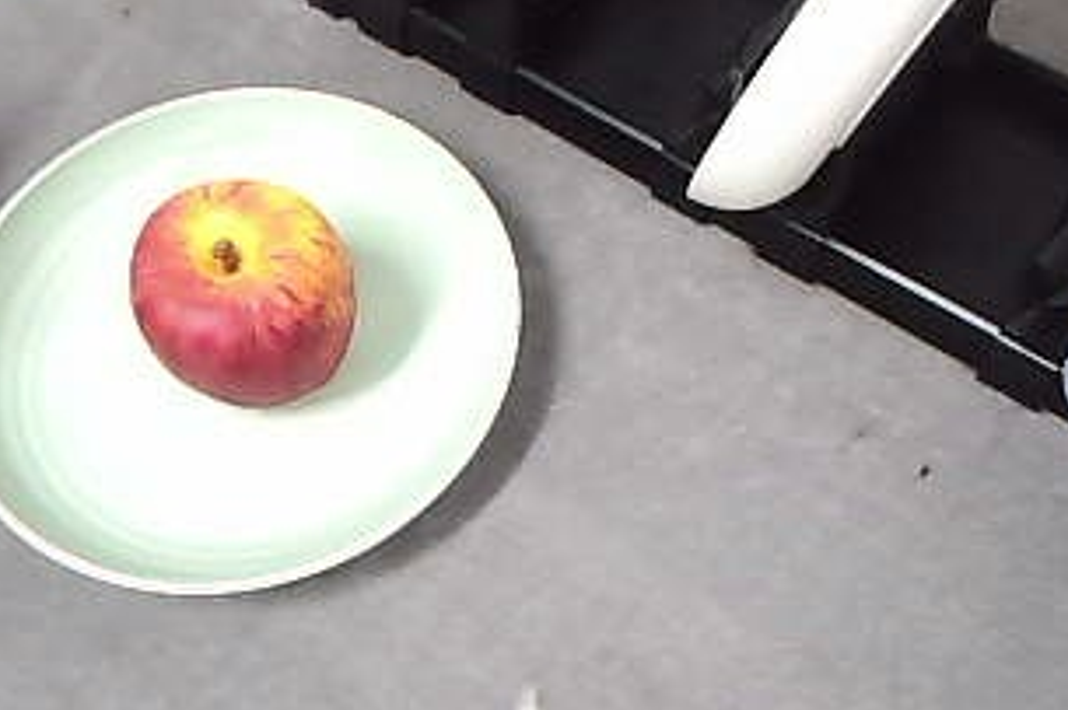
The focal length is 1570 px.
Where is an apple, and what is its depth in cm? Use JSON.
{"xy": [239, 274], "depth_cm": 50.0}
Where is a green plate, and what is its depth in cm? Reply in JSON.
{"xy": [131, 477], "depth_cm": 53.8}
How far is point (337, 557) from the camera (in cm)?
49.9
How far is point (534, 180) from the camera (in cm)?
58.5
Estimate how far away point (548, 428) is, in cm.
54.1
